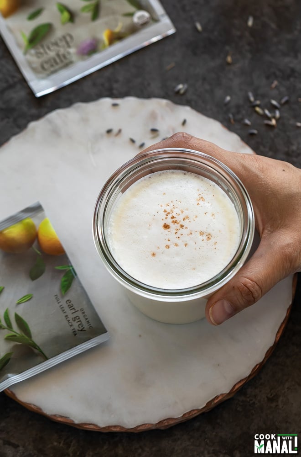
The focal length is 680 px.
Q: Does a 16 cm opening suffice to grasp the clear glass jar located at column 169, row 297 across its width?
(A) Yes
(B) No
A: A
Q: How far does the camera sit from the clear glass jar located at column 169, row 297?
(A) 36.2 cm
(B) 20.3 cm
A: A
